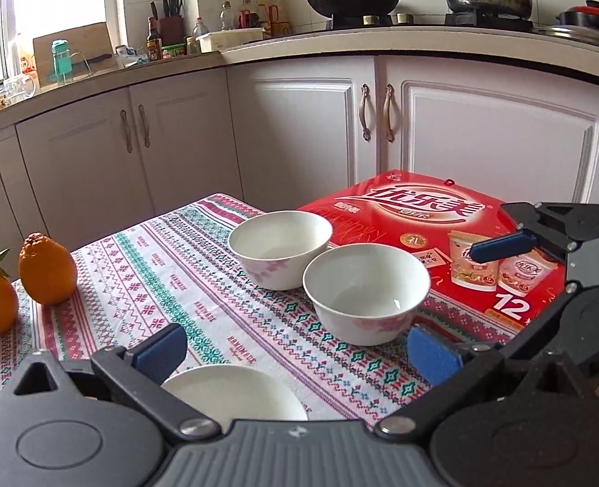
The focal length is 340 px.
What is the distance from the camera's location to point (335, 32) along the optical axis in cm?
70.2

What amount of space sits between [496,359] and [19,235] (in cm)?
114.7

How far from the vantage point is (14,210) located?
29.35 inches

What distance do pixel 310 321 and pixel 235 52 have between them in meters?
0.981

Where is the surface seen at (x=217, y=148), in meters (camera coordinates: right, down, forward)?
(-0.306, -0.356, 1.212)

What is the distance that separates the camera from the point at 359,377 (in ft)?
0.843

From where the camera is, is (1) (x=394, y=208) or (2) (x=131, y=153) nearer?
(1) (x=394, y=208)

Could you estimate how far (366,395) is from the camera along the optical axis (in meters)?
0.241

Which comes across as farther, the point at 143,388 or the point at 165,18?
the point at 165,18

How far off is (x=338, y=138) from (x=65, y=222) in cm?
87.2

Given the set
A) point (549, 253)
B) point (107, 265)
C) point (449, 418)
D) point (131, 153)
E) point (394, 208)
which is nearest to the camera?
point (449, 418)

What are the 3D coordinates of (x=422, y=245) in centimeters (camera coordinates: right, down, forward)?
(16.7, 0.3, 44.3)

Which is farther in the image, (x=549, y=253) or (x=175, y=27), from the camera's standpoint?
(x=175, y=27)

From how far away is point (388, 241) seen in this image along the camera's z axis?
45.6 centimetres

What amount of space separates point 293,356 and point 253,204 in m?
1.114

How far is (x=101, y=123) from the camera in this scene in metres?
0.874

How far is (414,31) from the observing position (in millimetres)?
568

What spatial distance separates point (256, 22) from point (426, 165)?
106.5 centimetres

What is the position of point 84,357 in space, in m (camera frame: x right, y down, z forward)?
(-0.218, 0.115, 0.281)

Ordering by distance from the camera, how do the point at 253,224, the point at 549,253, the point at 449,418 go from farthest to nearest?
the point at 253,224
the point at 549,253
the point at 449,418

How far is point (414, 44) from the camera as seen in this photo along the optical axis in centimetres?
58.8

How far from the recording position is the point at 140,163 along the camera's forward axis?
101.8cm

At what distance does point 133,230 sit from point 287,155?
2.180 feet
